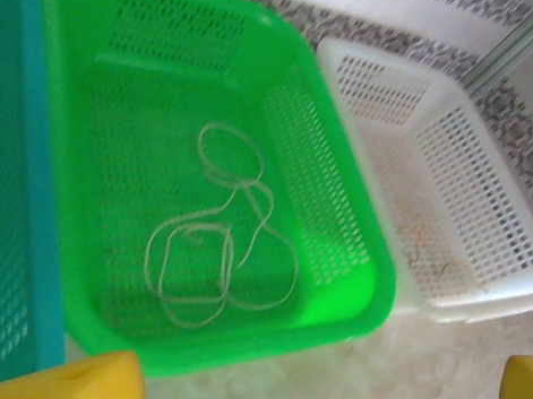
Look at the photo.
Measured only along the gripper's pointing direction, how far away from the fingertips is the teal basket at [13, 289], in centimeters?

Roughly 14.1 cm

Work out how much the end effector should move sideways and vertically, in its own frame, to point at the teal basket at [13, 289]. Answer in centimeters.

18.1 cm to the left and 8.1 cm down

